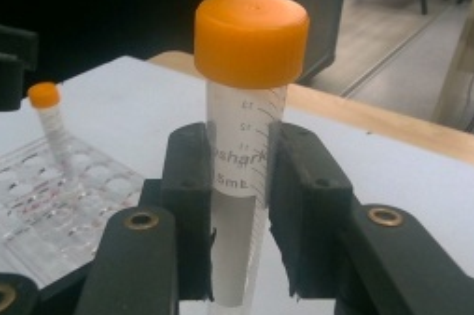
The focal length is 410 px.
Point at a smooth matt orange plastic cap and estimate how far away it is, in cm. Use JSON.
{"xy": [250, 23], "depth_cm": 6.3}
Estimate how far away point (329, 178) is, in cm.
7.4
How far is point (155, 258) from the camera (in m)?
0.060
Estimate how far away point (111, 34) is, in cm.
113.2
